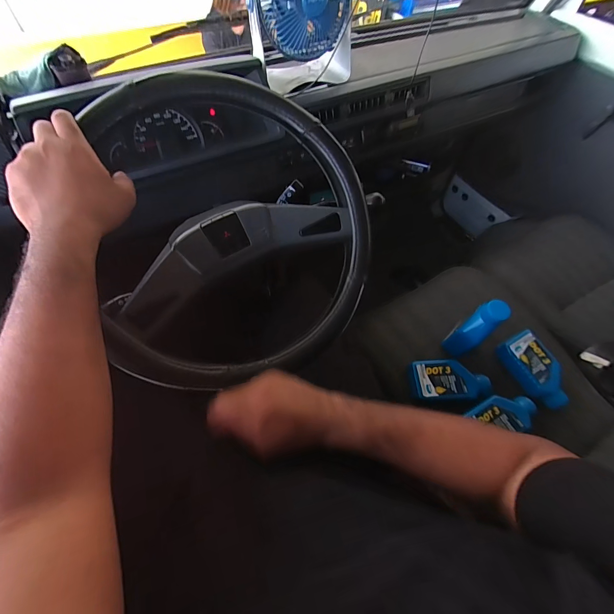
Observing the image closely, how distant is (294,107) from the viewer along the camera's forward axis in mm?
421

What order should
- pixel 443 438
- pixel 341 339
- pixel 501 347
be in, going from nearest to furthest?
pixel 443 438, pixel 341 339, pixel 501 347

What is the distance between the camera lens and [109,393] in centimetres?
28.7

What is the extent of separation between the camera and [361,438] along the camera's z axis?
1.108ft

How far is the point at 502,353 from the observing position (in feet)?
2.05

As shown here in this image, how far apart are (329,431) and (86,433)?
22.0cm

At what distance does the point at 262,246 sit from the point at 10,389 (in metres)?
0.29

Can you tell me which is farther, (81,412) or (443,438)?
(443,438)

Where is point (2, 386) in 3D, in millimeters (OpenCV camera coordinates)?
(-221, 57, 225)

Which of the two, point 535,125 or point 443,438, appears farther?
point 535,125

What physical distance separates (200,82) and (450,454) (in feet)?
1.74

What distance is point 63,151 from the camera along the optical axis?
31.7 centimetres

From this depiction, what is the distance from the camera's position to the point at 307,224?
44.3cm

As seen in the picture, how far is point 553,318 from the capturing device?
756mm

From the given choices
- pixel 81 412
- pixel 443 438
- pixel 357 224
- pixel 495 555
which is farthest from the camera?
pixel 357 224

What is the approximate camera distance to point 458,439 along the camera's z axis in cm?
33.3

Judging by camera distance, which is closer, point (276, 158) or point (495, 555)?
point (495, 555)

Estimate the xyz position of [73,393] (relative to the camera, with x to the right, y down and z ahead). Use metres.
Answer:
(-0.187, 0.070, 0.249)

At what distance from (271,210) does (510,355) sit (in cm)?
53.8

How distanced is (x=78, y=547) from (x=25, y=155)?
35.1 cm

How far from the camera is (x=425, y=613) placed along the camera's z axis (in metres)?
0.19

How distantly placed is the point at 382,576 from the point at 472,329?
0.45m

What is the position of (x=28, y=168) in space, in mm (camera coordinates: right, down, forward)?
(-276, -138, 308)
